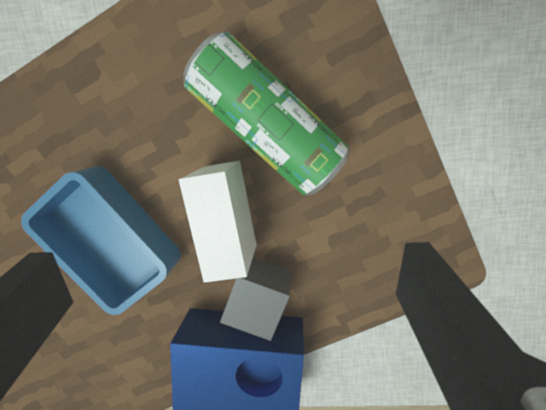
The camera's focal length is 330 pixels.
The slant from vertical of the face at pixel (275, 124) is 87°.
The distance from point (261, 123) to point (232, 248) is 96 mm.
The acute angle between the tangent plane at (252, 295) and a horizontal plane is 0°.
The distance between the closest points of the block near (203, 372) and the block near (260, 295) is 5 mm.
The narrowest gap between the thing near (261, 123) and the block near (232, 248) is 20 mm.
